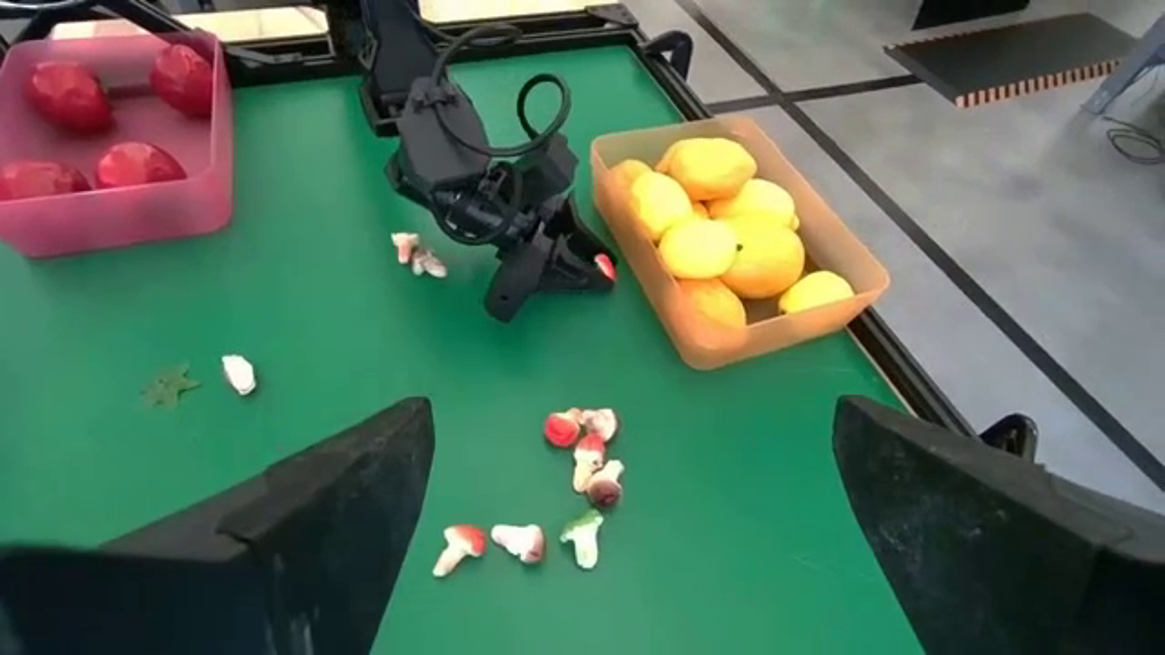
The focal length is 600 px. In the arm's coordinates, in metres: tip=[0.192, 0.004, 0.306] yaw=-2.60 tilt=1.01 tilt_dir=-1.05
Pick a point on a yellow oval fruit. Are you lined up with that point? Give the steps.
Yellow oval fruit: at (823, 288)
Spot straight below the gripper: below the picture
Gap right in the picture ~ 0.206 m
Gap up in the picture ~ 0.282 m
Picture right, in the arm's axes = (cos(yaw), sin(yaw)) = (cos(-2.60), sin(-2.60)) = (-0.857, -0.516)
Picture up, in the arm's axes = (-sin(yaw), cos(yaw)) = (0.516, -0.857)
Move = gap right * picture right + gap up * picture up = 0.206 * (-0.857, -0.516) + 0.282 * (0.516, -0.857) = (-0.031, -0.348) m
Target = tip + move = (0.192, 0.004) + (-0.031, -0.348) = (0.161, -0.344) m
Length of the move = sqrt((-0.031)**2 + (-0.348)**2) = 0.349 m
Lined up (within 0.02 m)? 0.349 >= 0.02, so no
